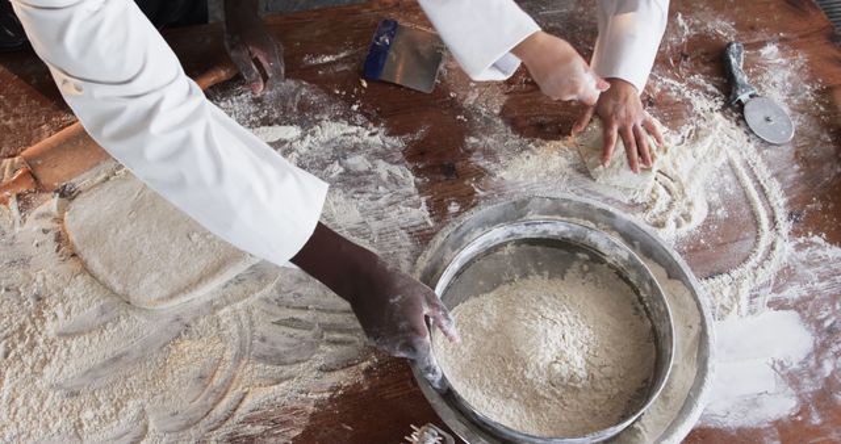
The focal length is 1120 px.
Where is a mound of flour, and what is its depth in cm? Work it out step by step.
Position in the image: (551, 352)
Edge pixels: (438, 357), (653, 350)
Span in pixels = sqrt((653 - 438)^2 + (357 - 350)^2) = 215 px
True span ≈ 30.4 cm
Distance = focal length * true span / span in pixels = 1120 * 30.4 / 215 = 158.4 cm
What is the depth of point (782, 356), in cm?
167.1
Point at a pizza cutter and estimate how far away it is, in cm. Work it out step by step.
Position in the image: (754, 103)
Edge pixels: (724, 50), (782, 143)
Span in pixels = sqrt((782 - 724)^2 + (143 - 50)^2) = 110 px
True span ≈ 18.4 cm
Distance = focal length * true span / span in pixels = 1120 * 18.4 / 110 = 187.3 cm
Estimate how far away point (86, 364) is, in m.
1.62
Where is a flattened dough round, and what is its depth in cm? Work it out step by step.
Position in the image: (147, 246)
Edge pixels: (67, 209), (226, 280)
Span in pixels = sqrt((226 - 67)^2 + (280 - 209)^2) = 174 px
True span ≈ 26.5 cm
Distance = focal length * true span / span in pixels = 1120 * 26.5 / 174 = 170.6 cm
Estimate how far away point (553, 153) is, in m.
1.82
